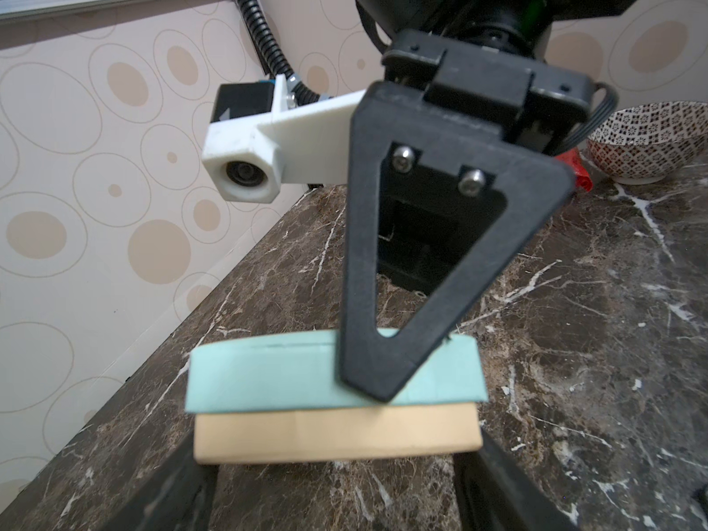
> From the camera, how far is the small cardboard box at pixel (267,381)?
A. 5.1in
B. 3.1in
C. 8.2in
B.
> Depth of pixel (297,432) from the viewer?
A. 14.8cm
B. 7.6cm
B.
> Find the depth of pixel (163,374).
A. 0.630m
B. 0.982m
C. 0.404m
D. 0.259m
C.
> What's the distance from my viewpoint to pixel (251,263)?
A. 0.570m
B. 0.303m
A.
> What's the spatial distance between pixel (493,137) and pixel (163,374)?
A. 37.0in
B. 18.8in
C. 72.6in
B.
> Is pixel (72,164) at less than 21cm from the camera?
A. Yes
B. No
B.
